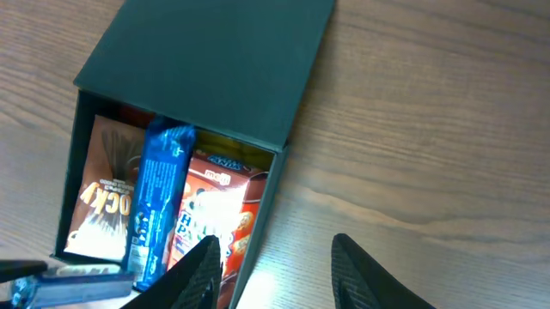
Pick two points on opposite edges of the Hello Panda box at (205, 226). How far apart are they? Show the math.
True size ≈ 6.8 cm
Edge pixels: (178, 219), (248, 239)
Size in the image = √((248 − 178)² + (239 − 219)²) = 73 px
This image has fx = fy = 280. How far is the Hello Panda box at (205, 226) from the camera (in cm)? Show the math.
Distance = focal length × true size ÷ size in the image = 280 × 6.8 ÷ 73 = 26.1 cm
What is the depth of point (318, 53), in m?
0.29
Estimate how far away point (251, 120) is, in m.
0.24
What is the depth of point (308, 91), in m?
0.30
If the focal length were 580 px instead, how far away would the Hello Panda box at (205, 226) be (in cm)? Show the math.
Distance = focal length × true size ÷ size in the image = 580 × 6.8 ÷ 73 = 54.0 cm
